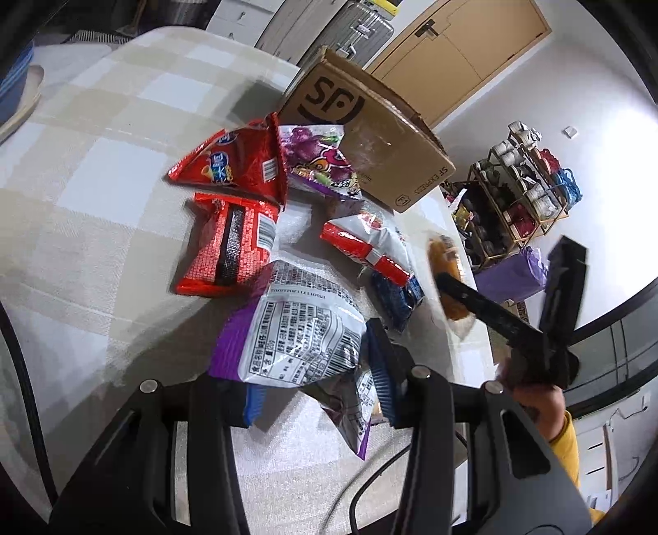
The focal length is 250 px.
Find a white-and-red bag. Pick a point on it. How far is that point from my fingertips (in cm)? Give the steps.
Where the fingertips would meet: pixel (325, 327), depth ≈ 13.1 cm
White-and-red bag: pixel (371, 240), depth ≈ 17.2 cm
Ahead = object depth - fingertip depth = 17.2 - 13.1 = 4.1 cm
Right of the fingertips ≈ 3.1 cm
Down from the fingertips ≈ -4.9 cm
Total distance = √(ahead² + right² + down²) = √(4.1² + 3.1² + (-4.9)²) = 7.1 cm
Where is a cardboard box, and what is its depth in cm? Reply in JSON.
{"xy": [401, 160], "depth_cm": 25.9}
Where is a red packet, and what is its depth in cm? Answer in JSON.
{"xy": [236, 240], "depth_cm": 14.8}
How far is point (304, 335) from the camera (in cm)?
9.0
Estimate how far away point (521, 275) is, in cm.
135.9
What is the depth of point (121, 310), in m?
0.108
